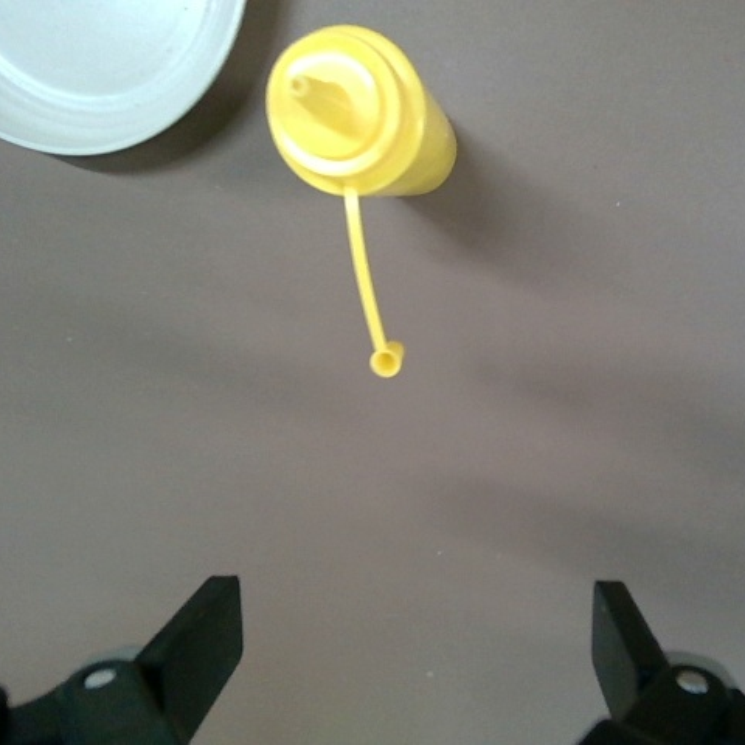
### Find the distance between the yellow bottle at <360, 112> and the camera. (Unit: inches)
6.5 inches

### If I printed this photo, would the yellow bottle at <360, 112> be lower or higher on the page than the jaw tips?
higher

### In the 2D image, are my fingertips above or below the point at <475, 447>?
below

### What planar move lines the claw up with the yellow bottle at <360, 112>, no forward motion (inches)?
left: 0.7 inches, up: 5.2 inches

